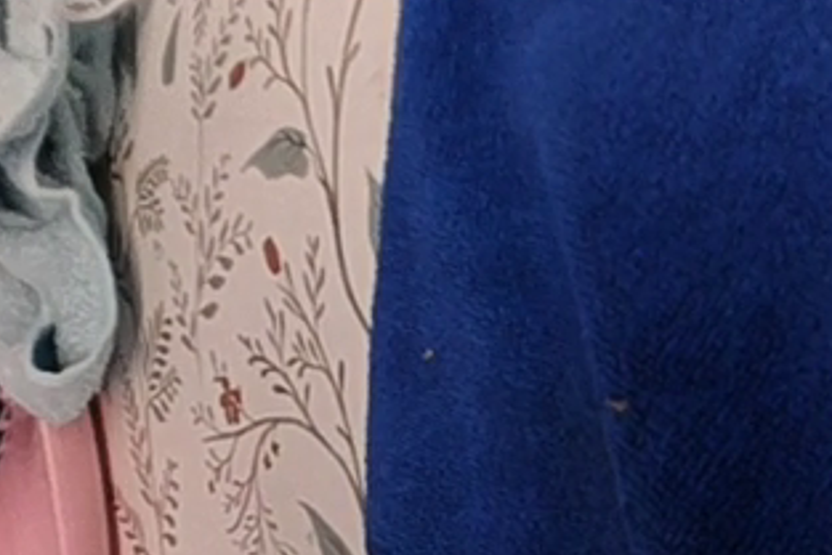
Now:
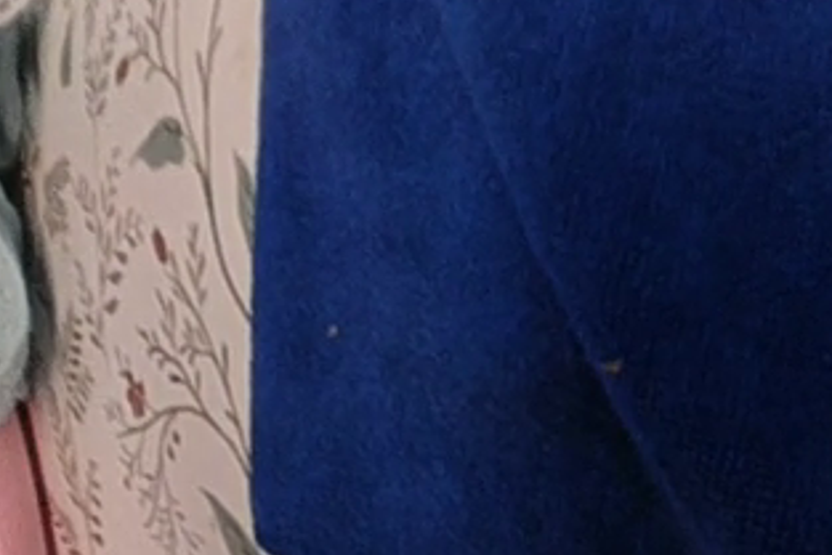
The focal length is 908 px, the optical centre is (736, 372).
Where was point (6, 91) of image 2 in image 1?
[100, 83]
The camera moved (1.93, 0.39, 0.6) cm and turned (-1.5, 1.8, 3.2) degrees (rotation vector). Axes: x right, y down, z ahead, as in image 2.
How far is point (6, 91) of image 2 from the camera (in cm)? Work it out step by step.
Same point in image 1: (100, 83)
Lens distortion: too large to triangulate
Depth by eye ≈ 22.2 cm
